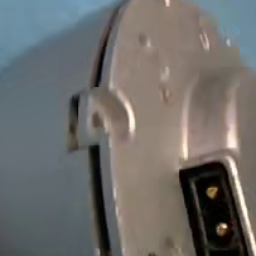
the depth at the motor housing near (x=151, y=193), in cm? ~6.8 cm
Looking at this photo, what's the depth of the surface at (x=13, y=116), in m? ~0.075 m
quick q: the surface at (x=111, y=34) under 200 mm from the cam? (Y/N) Y
